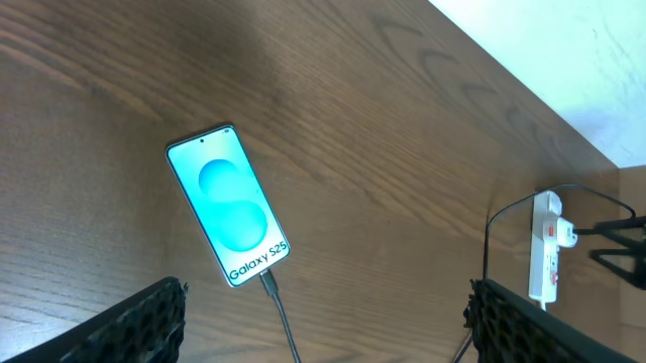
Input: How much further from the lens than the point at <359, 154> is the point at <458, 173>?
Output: 10.4 cm
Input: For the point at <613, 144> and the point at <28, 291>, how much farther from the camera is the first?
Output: 57.1 cm
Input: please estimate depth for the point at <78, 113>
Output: 26.6 cm
